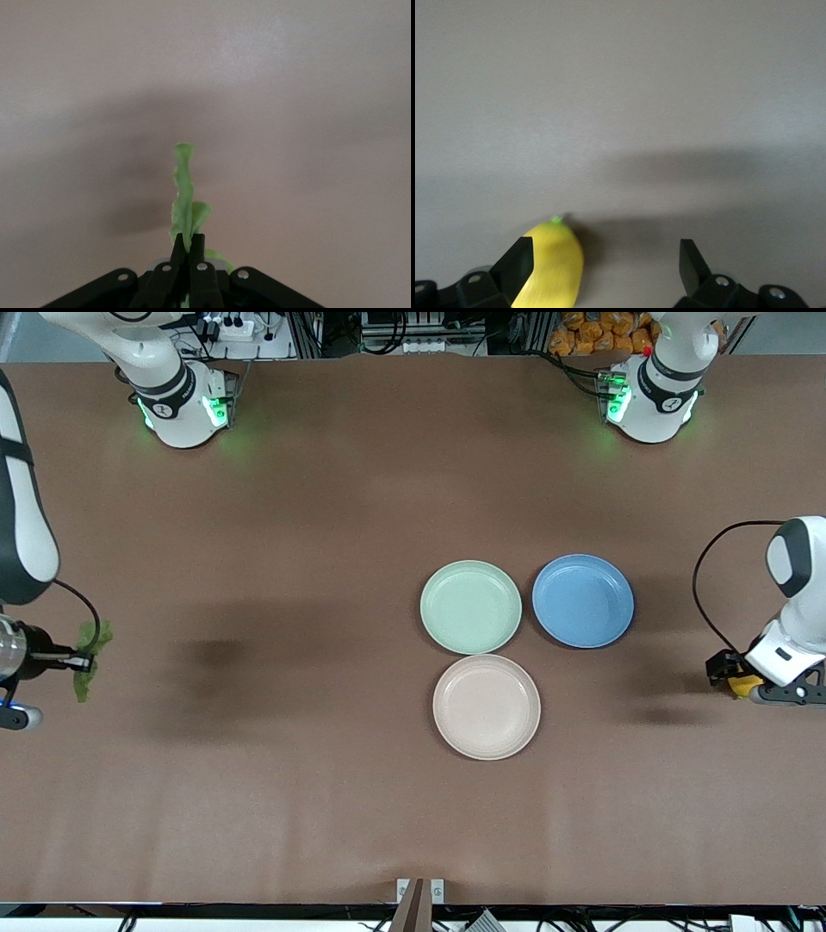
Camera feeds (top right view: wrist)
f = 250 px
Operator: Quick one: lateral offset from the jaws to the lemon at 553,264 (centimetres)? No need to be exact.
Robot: left 4 centimetres
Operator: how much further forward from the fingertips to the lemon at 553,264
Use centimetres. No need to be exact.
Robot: ~2 centimetres
